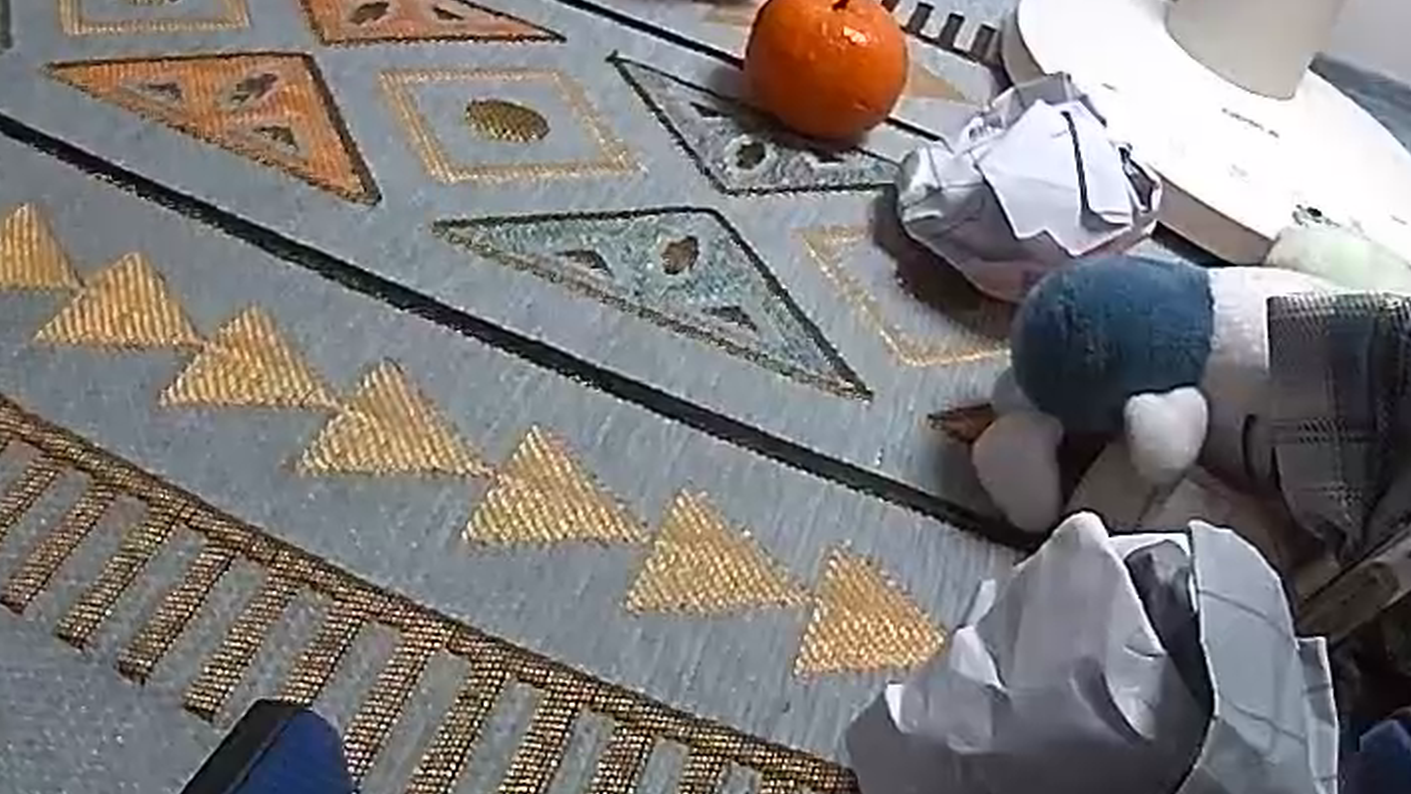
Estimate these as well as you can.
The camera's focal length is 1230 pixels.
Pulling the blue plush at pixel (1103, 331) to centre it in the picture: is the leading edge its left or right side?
Left
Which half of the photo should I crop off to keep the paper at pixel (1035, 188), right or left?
Left
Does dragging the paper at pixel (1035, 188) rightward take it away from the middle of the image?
Yes
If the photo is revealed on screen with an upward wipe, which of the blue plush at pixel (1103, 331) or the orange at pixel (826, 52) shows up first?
The blue plush
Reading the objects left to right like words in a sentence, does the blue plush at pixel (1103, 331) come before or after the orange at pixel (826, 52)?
After
